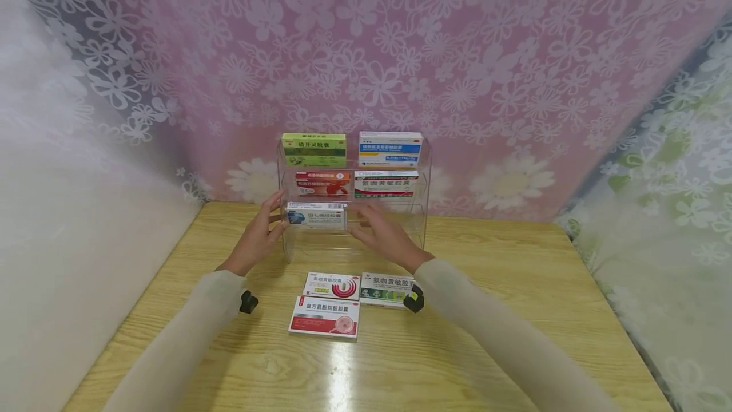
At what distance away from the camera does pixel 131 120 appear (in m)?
0.492

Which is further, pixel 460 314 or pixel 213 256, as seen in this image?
pixel 213 256

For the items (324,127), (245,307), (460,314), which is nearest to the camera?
(460,314)

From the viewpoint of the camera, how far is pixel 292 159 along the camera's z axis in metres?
0.572

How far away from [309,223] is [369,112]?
284 mm

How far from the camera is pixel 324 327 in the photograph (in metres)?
0.524

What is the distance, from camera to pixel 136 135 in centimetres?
50.2

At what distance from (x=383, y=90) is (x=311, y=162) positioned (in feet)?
0.699

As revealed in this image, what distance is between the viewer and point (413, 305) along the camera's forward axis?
0.455 m

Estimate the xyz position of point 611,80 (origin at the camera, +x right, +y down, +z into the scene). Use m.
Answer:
(0.428, -0.236, 0.466)

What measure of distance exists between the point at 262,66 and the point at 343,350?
0.574 metres

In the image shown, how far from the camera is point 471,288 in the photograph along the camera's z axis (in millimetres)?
394

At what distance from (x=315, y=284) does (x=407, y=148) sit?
1.228 feet

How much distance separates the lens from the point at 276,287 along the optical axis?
59.0 centimetres

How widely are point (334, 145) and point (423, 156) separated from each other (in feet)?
0.619

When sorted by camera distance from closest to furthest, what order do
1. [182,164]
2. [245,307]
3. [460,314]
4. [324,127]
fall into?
[460,314] → [245,307] → [324,127] → [182,164]

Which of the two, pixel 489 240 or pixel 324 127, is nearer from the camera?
pixel 324 127

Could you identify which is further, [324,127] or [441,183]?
[441,183]

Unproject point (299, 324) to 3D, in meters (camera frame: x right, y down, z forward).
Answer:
(-0.114, 0.250, 0.525)

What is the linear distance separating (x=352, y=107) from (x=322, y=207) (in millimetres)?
229

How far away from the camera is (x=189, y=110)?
1.832ft

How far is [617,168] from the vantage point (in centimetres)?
59.8

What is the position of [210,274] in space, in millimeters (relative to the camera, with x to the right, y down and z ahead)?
(-241, 123, 447)
